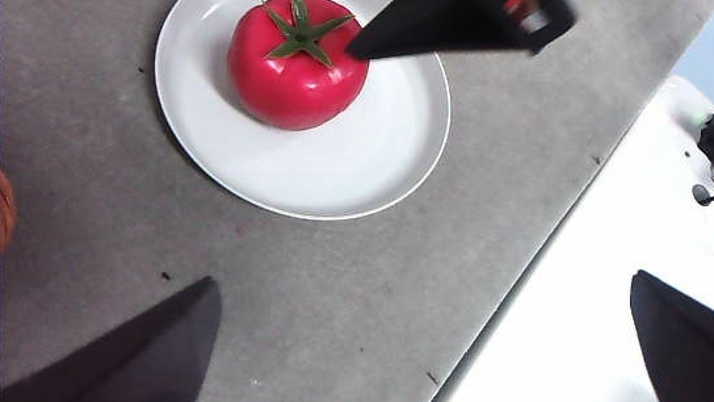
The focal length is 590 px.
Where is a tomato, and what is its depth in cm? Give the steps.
Location: (295, 79)
Edge pixels: (237, 92), (360, 26)
Apparent size = sqrt((360 - 237)**2 + (92 - 26)**2) = 140 px
Actual size ~ 8.0 cm
Depth = focal length * actual size / apparent size = 590 * 8.0 / 140 = 33.7 cm
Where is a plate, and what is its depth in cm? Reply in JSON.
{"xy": [352, 166], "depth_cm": 38.1}
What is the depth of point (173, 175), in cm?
33.5
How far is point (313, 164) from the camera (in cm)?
37.0
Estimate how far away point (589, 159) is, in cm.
47.3
